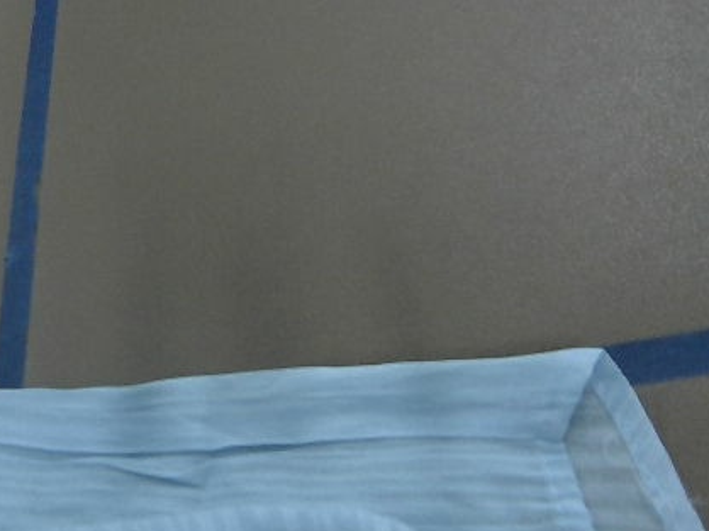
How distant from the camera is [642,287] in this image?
18.9cm

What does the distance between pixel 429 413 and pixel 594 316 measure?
4.5 cm

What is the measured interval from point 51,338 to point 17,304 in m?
0.018

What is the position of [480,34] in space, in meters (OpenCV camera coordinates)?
(0.037, -0.068, 0.230)

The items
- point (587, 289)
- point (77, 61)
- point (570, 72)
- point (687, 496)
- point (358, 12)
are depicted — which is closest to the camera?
point (687, 496)

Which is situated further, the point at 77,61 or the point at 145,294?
the point at 77,61

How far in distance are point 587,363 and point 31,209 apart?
172 millimetres

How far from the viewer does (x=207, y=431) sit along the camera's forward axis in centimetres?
19.7

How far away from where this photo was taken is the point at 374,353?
19.9 centimetres

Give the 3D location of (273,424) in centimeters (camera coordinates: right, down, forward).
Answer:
(-2.0, 3.9, 19.4)

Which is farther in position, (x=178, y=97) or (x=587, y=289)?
(x=178, y=97)

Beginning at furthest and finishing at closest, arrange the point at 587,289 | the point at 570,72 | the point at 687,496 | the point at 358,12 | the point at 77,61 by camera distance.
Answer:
the point at 77,61 → the point at 358,12 → the point at 570,72 → the point at 587,289 → the point at 687,496

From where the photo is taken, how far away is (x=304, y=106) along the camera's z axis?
23.5 centimetres

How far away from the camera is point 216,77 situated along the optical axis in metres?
0.248

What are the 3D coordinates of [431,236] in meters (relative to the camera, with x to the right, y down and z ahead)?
(0.020, -0.008, 0.207)

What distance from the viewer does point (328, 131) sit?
0.229 m

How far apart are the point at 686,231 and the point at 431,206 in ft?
0.204

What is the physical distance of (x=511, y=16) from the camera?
9.05 inches

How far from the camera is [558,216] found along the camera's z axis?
0.661ft

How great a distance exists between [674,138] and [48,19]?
217 millimetres

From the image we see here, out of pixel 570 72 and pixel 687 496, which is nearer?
pixel 687 496

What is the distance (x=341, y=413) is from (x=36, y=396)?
0.282 ft

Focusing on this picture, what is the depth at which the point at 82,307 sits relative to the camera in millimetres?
224
